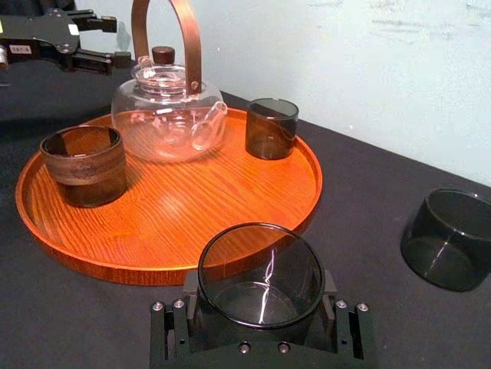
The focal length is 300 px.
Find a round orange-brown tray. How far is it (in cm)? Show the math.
Location: (143, 238)
Edges: (33, 234), (320, 171)
Apparent span = sqrt((320 - 33)^2 + (234 - 171)^2) = 294 px
Physical span ≈ 28.4 cm
Distance = focal length * physical span / apparent span = 300 * 28.4 / 294 = 29.0 cm
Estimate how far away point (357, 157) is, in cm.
41.6
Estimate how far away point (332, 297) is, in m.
0.162
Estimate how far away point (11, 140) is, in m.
0.405
